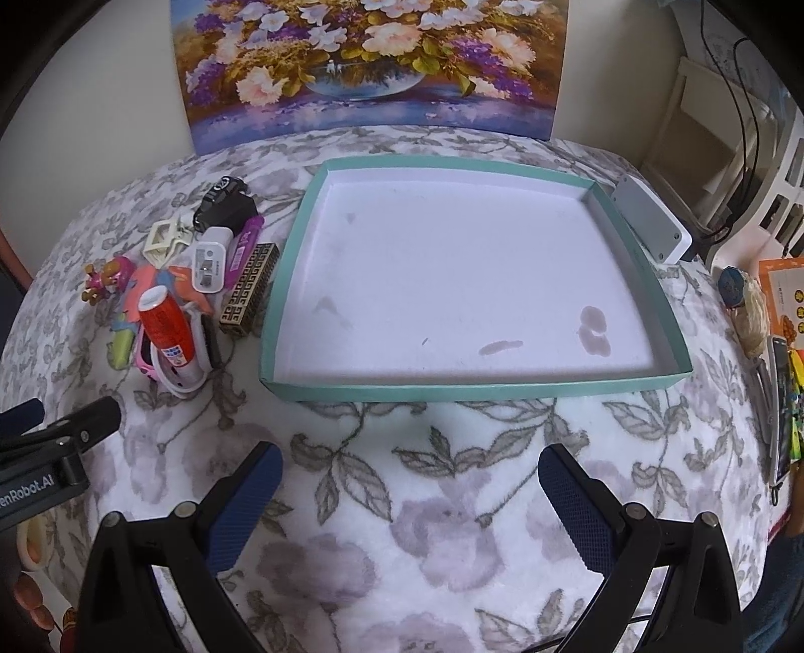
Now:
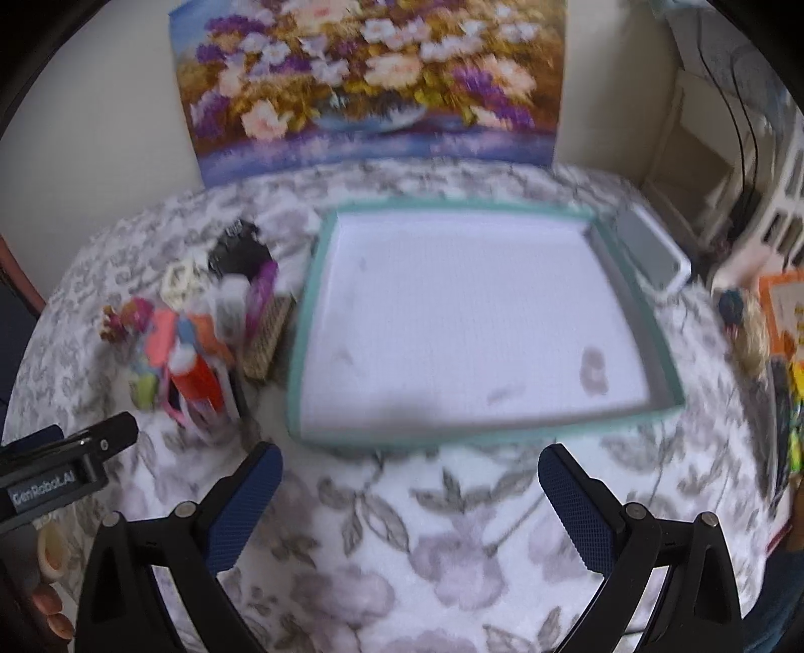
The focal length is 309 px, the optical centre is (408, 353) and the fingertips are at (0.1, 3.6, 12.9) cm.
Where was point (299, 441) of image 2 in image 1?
[272, 392]
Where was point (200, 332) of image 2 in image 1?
[178, 284]
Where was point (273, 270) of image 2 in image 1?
[259, 225]
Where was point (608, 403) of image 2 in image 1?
[609, 364]
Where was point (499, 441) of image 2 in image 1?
[493, 397]
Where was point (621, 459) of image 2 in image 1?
[624, 426]
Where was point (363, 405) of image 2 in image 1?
[344, 355]
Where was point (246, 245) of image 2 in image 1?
[233, 200]
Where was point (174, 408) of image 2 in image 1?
[146, 363]
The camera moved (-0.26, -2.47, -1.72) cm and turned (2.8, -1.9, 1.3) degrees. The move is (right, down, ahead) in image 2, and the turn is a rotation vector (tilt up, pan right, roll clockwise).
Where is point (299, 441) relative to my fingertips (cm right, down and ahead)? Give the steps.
In image 1: (272, 392)
Lens distortion: too large to triangulate
Depth by eye ≈ 17.4 cm
Right of the camera ≈ -6.6 cm
Down from the camera ≈ 5.4 cm
From the fingertips = (right, down, depth) - fingertips = (-6.6, 5.4, 17.4) - (0.1, 3.6, 12.9) = (-6.7, 1.8, 4.5) cm
Between the fingers? no
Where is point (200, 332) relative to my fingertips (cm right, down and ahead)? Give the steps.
In image 1: (178, 284)
Lens distortion: too large to triangulate
Depth by eye ≈ 21.6 cm
Right of the camera ≈ -17.5 cm
Down from the camera ≈ -1.7 cm
From the fingertips = (right, down, depth) - fingertips = (-17.5, -1.7, 21.6) - (0.1, 3.6, 12.9) = (-17.6, -5.3, 8.7) cm
Between the fingers? no
